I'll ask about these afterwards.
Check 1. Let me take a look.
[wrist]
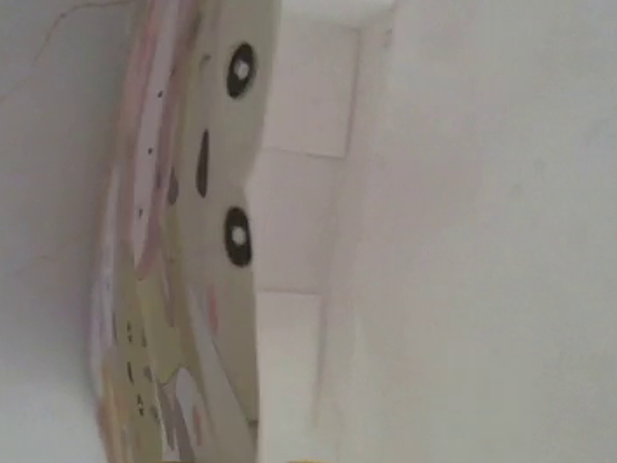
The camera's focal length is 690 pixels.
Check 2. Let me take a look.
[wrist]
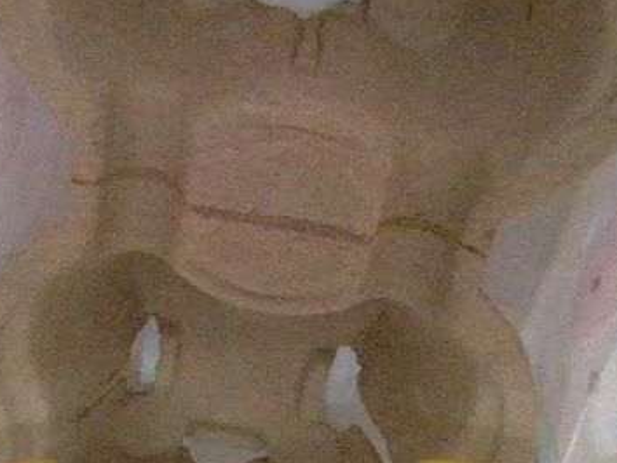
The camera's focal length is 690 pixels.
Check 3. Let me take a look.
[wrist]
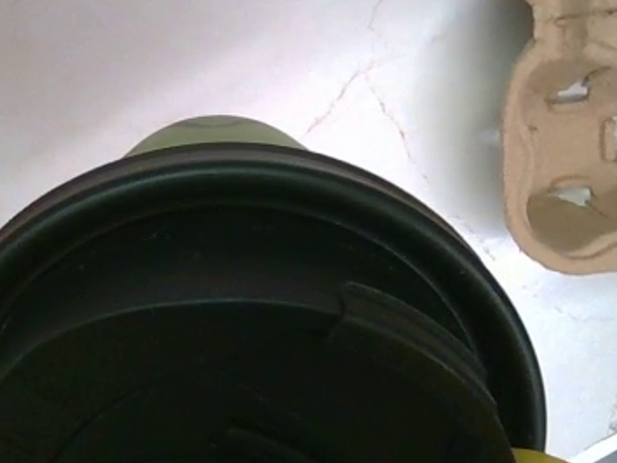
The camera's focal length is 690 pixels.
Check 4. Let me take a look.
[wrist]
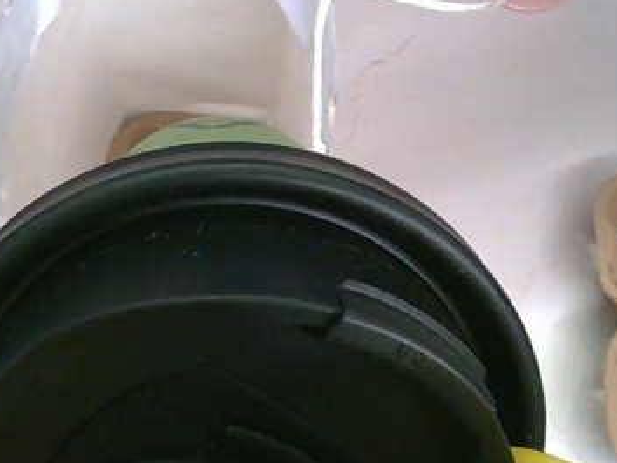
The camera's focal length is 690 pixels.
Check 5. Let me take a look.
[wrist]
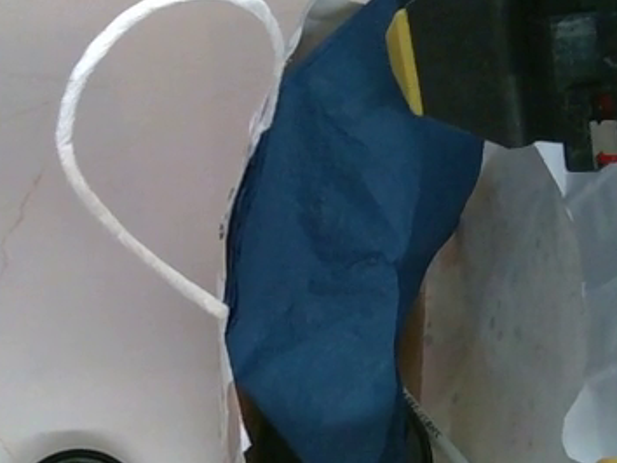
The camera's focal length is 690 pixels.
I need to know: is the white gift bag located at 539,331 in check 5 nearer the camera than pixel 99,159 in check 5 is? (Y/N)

Y

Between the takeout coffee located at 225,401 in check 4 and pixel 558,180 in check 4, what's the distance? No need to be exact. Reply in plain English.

As the crow flies, the takeout coffee located at 225,401 in check 4 to pixel 558,180 in check 4 is 53 cm.

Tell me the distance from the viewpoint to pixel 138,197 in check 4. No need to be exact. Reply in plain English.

From the lens, pixel 138,197 in check 4 is about 8 cm away.

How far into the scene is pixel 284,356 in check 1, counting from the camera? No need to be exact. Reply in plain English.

Pixel 284,356 in check 1 sits 25 cm from the camera.

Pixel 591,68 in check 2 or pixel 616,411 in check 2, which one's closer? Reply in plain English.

Comparing pixel 616,411 in check 2 with pixel 591,68 in check 2, the nearer to the camera is pixel 591,68 in check 2.

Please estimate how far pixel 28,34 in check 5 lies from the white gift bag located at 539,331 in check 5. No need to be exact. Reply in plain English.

The segment joining pixel 28,34 in check 5 and the white gift bag located at 539,331 in check 5 has a length of 50 cm.

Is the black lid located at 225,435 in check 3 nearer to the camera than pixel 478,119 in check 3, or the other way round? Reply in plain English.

In the depth comparison of pixel 478,119 in check 3 and the black lid located at 225,435 in check 3, the closer one is the black lid located at 225,435 in check 3.

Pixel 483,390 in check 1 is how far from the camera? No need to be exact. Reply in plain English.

The camera sees pixel 483,390 in check 1 at a depth of 24 cm.

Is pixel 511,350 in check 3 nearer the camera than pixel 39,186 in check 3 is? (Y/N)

Y

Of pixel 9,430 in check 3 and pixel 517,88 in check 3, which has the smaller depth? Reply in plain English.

Of pixel 9,430 in check 3 and pixel 517,88 in check 3, the one in front from the camera's view is pixel 9,430 in check 3.

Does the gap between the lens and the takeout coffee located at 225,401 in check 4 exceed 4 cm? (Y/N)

Y

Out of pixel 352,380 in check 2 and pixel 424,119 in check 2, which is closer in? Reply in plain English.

For pixel 352,380 in check 2 versus pixel 424,119 in check 2, closer to the camera is pixel 424,119 in check 2.

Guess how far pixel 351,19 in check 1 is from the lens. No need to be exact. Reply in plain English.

The z-distance from the camera to pixel 351,19 in check 1 is 25 cm.

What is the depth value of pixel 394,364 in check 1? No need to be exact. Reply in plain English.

The camera is separated from pixel 394,364 in check 1 by 25 cm.

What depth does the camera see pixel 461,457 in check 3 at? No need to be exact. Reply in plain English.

Pixel 461,457 in check 3 is at a depth of 8 cm.

